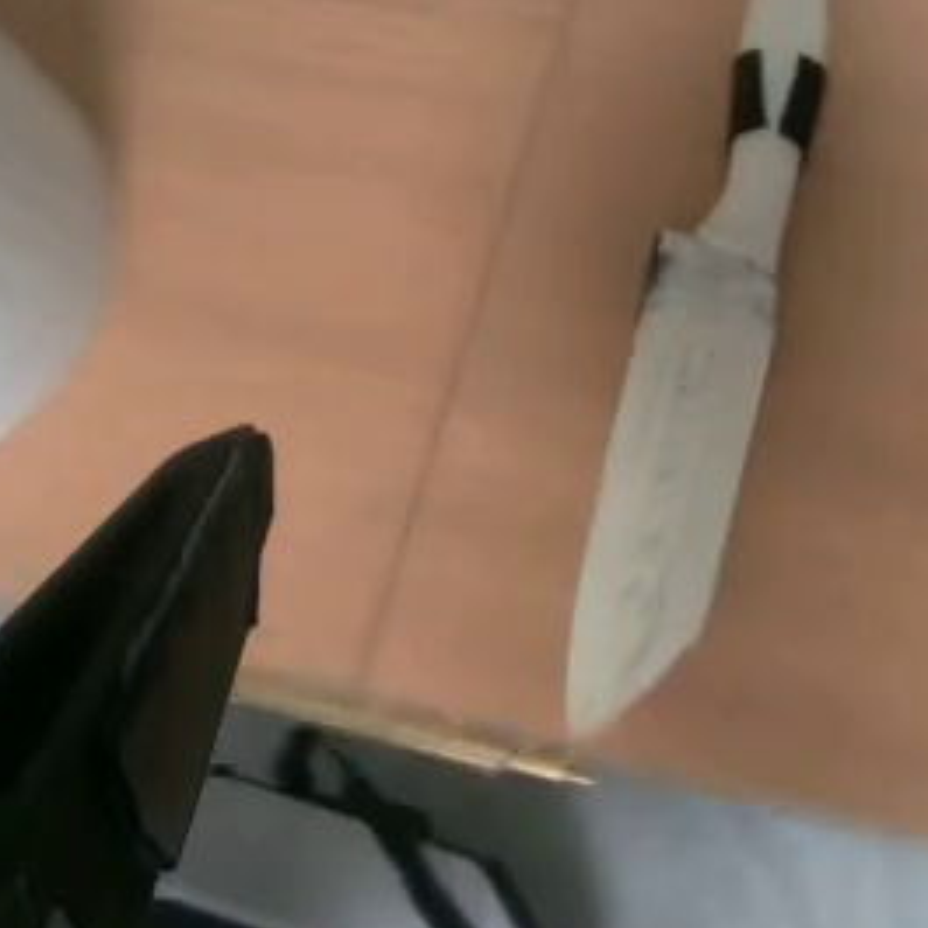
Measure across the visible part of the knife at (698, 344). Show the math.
True size ≈ 4.3 cm
Endpoints: (640, 330), (769, 362)
Size in pixels = √((769 − 640)² + (362 − 330)²) = 133 px
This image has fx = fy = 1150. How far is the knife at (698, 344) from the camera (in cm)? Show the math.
Depth = focal length × true size / size in pixels = 1150 × 4.3 / 133 = 37.2 cm
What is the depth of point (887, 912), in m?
1.07
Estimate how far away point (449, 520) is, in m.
0.37
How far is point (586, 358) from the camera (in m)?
0.38
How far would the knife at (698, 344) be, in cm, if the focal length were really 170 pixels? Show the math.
Depth = focal length × true size / size in pixels = 170 × 4.3 / 133 = 5.5 cm
